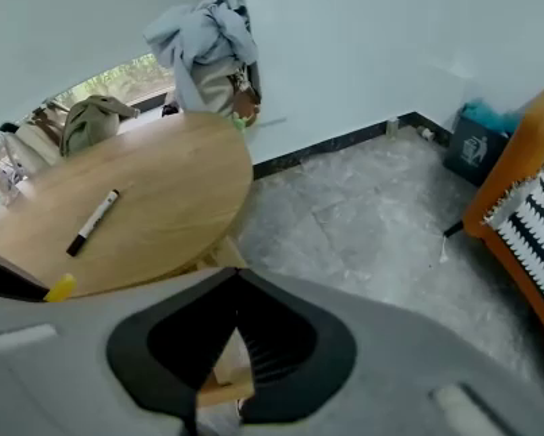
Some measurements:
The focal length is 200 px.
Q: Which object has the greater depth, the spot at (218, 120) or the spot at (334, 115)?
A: I'd go with the spot at (334, 115).
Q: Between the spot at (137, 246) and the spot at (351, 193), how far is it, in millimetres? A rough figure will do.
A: 789 millimeters
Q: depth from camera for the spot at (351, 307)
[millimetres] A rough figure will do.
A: 83 millimeters, roughly.
